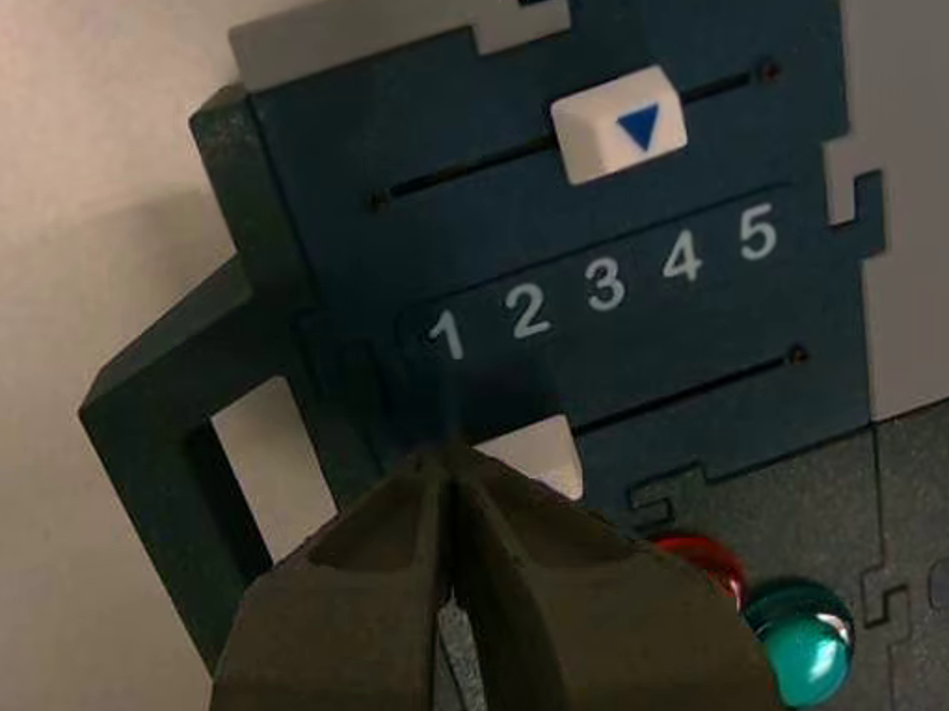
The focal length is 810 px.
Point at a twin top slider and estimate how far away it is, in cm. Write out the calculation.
Position in the image: (616, 127)
Endpoints: (559, 146), (680, 102)
Apparent span = sqrt((680 - 559)**2 + (146 - 102)**2) = 129 px
Actual span ~ 1.9 cm
Distance from the camera = focal length * actual span / apparent span = 810 * 1.9 / 129 = 11.9 cm
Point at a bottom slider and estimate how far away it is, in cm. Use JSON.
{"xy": [542, 447], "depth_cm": 14.6}
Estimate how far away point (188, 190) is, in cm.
21.6
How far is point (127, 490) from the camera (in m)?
0.148
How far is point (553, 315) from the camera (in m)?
0.146
